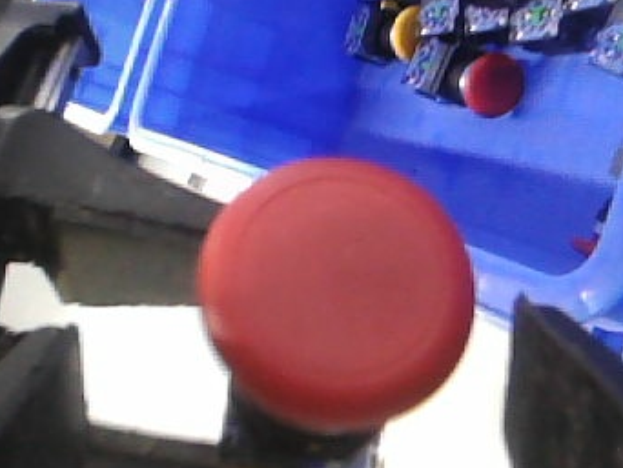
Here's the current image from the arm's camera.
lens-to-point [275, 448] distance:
15.8 cm
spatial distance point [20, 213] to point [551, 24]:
37.2 cm
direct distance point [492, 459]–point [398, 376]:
36.9 cm
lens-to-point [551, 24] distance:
48.5 cm
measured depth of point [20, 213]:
18.4 cm
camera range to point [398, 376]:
12.2 cm
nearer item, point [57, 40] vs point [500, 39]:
Point [57, 40]
